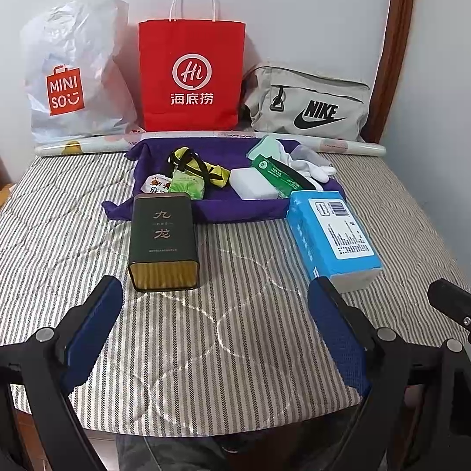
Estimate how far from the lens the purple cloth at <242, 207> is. 15.9 in.
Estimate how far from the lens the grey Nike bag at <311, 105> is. 23.0 in.
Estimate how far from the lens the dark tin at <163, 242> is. 11.8 in.
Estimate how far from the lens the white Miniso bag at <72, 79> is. 17.4 in.
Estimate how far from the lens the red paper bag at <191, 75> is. 21.1 in.
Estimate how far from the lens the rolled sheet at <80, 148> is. 20.6 in.
